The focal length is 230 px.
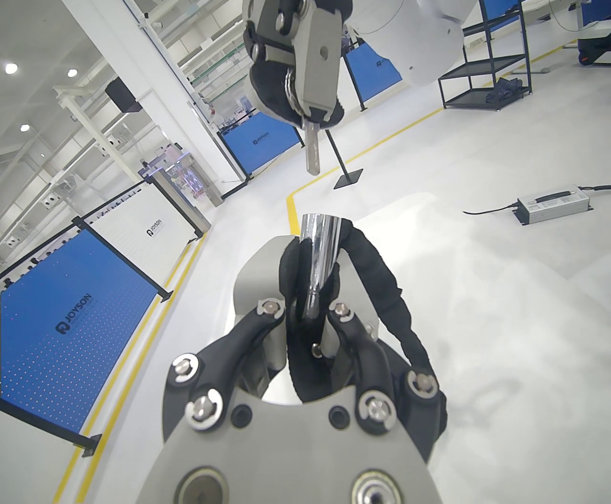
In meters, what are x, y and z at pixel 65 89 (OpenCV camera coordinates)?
(-4.382, -3.221, 3.943)

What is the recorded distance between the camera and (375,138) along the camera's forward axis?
9.794ft

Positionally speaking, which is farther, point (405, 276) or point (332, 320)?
point (405, 276)

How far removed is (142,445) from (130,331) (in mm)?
1167

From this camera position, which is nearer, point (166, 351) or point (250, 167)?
point (166, 351)

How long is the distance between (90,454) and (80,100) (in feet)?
20.574

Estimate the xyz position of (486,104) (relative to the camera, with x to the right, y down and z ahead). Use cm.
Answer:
(184.3, -143.8, 201.7)

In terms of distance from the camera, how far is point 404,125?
109.31 inches

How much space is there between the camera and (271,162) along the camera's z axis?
5.194 m

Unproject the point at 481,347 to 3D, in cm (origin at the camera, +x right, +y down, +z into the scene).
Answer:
(23.9, 11.5, 27.6)

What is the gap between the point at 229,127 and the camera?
4.771m

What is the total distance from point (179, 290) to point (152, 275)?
0.404 meters

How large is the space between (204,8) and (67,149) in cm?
419.1

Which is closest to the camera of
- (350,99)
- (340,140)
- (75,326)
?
(75,326)

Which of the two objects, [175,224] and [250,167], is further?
[250,167]

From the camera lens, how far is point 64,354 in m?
1.552

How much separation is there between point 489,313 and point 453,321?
0.046 metres

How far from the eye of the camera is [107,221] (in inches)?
92.85

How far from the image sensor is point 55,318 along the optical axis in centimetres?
159.2

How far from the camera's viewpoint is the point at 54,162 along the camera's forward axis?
189.60 inches

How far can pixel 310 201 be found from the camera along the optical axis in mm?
2552

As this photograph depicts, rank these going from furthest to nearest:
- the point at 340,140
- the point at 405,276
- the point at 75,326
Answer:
the point at 340,140
the point at 75,326
the point at 405,276

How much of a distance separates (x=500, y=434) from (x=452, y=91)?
12.602ft
